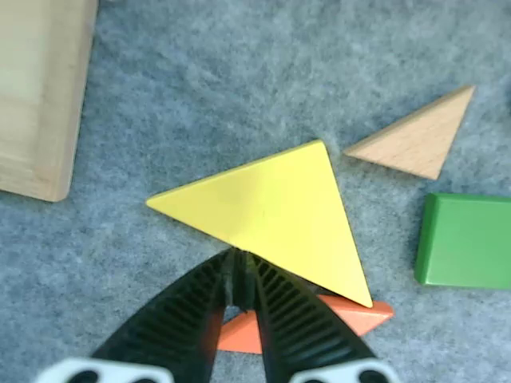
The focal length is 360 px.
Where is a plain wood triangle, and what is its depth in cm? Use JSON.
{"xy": [415, 140], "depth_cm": 12.5}
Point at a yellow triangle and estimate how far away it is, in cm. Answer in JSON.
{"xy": [271, 207], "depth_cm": 13.1}
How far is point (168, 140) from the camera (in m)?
0.13
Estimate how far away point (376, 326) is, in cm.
15.3
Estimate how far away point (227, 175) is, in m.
0.13
